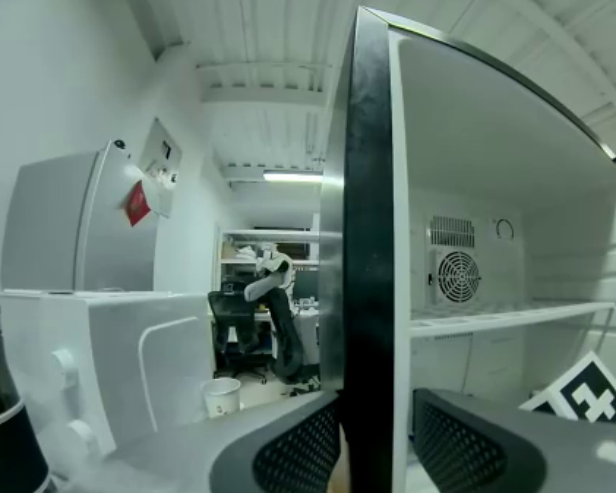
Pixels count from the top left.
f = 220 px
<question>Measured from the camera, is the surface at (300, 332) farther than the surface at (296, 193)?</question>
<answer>No</answer>
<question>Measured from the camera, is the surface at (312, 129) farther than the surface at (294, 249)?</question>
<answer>No</answer>
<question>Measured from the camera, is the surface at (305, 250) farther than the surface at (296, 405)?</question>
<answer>Yes</answer>
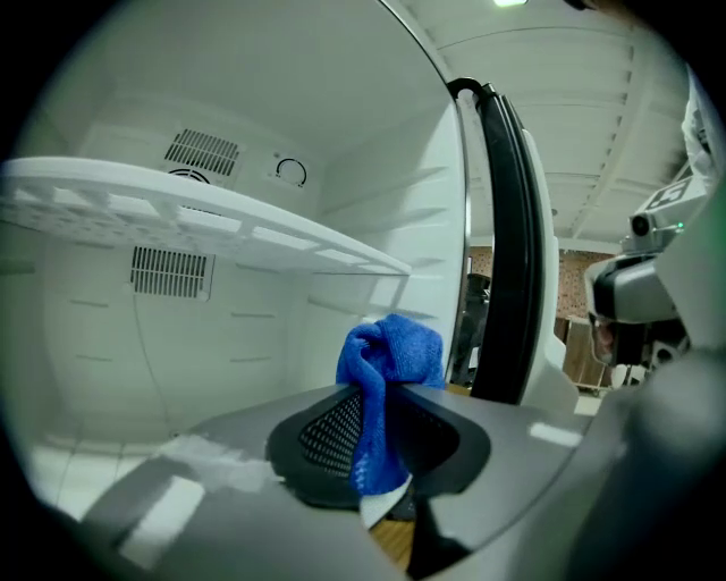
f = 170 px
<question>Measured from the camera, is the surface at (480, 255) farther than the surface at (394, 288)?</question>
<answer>Yes</answer>
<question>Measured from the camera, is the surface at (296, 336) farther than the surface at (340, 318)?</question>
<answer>Yes</answer>
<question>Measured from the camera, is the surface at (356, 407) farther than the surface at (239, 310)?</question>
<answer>No</answer>
